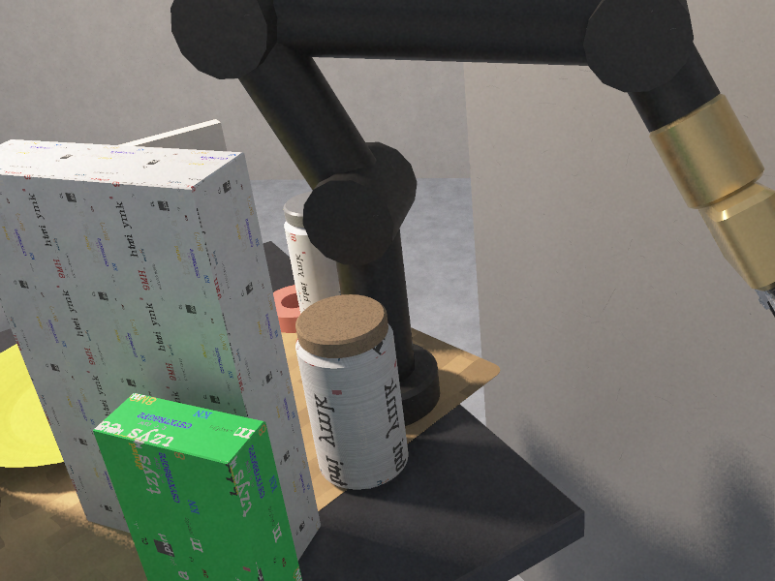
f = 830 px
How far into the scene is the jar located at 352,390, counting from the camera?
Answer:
approx. 59.6 cm
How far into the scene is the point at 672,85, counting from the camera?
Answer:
approx. 57.3 cm
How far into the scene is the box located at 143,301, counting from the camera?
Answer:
approx. 49.4 cm
